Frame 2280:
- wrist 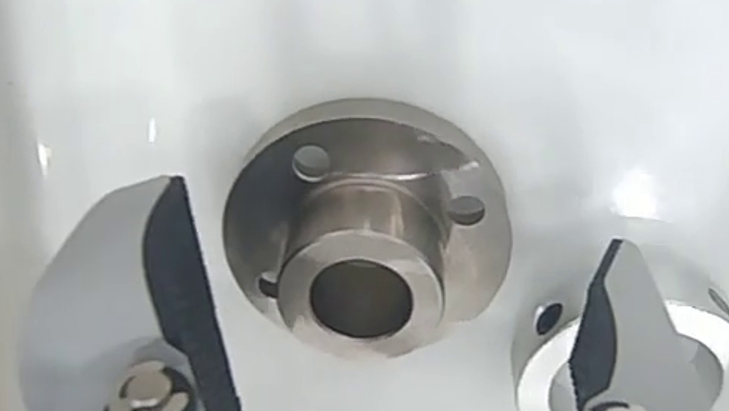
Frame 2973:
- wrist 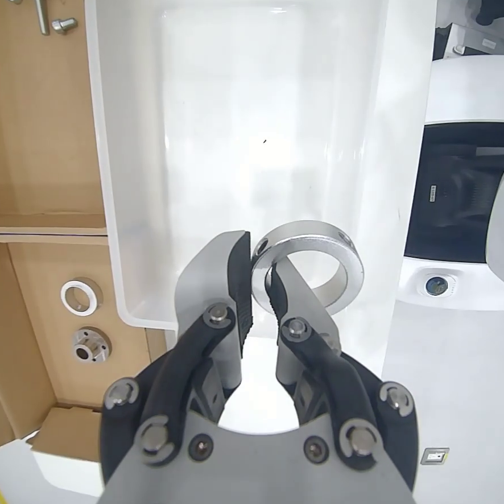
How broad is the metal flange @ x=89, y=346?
roughly 4.8 cm

